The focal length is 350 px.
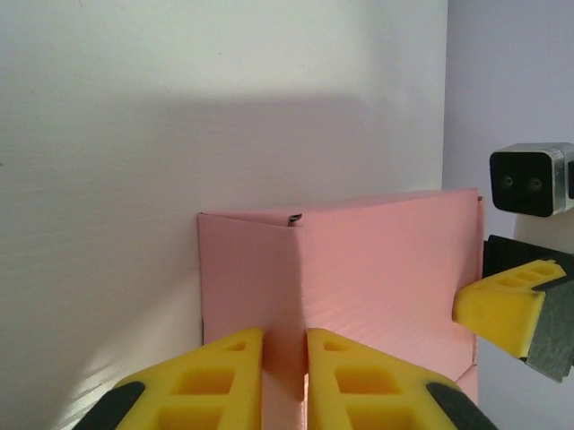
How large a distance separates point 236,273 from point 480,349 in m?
0.762

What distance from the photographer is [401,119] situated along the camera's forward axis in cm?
37.9

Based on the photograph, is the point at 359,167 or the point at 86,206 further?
the point at 359,167

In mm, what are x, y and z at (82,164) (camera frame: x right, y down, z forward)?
(-49, -12, 85)

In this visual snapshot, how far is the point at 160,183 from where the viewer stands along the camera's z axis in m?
0.106

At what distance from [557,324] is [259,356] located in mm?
191

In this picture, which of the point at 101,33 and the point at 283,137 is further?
the point at 283,137

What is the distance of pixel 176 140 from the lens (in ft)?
0.362

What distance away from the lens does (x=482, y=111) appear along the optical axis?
25.11 inches

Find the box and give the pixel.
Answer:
(377, 269)

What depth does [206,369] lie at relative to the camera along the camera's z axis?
70mm

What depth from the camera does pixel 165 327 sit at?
11.0 cm

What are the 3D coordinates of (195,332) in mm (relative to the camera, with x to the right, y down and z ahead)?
(-30, 41, 121)

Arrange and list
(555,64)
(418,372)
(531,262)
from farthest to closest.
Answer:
(555,64)
(531,262)
(418,372)

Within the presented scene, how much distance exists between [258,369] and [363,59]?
9.95 inches

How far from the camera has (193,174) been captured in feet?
0.386

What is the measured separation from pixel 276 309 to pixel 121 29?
0.085 m

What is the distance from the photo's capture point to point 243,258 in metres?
0.104
